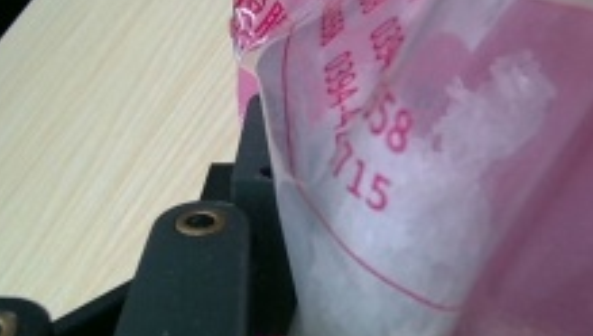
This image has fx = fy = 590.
How far into the scene is the point at (569, 247), counting from the camera in centimetres?

5.4

Depth comparison between the point at (55, 266) and the point at (264, 193): which is farther?

point at (55, 266)

Find the distance between the point at (131, 329) and the camera. (Unit: centimetres)

6.2

Based on this photo, what's the distance between the point at (185, 60) and the point at (569, 247) in centimetres?

26.8

How distant is the point at (131, 329) from the point at (55, 266) in centimetres?

24.5

Camera distance of the point at (201, 77) in centimetres?

28.6

Measure how far the point at (117, 223) and the point at (264, 193) are from each other. (Unit: centimetres)

19.8

